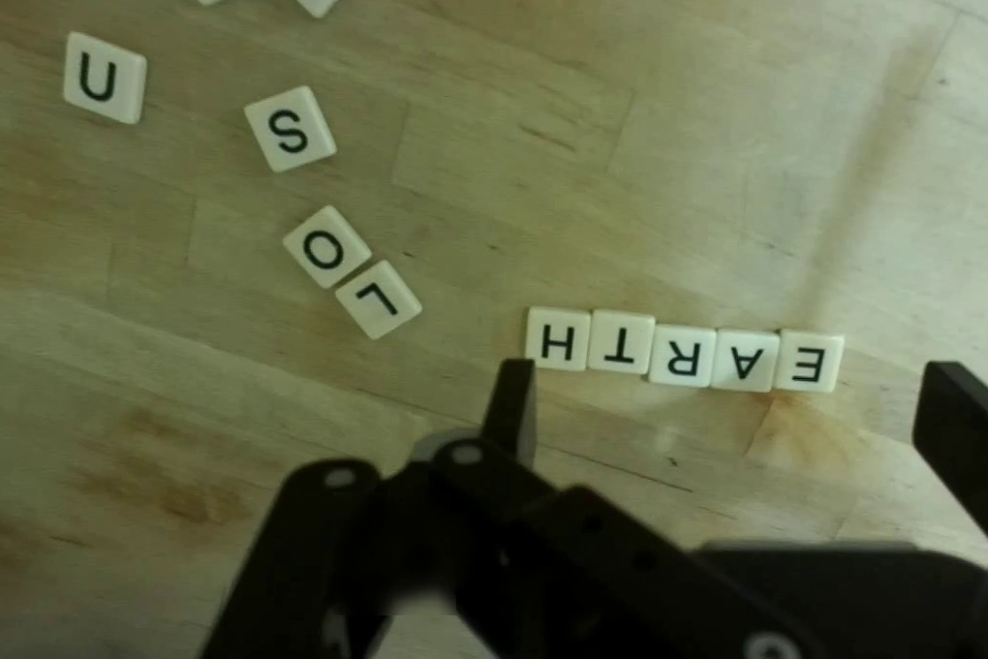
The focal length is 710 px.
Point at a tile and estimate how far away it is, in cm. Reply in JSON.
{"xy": [104, 69], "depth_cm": 18.6}
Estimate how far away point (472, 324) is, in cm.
21.5
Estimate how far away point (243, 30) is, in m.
0.185
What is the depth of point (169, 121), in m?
0.195
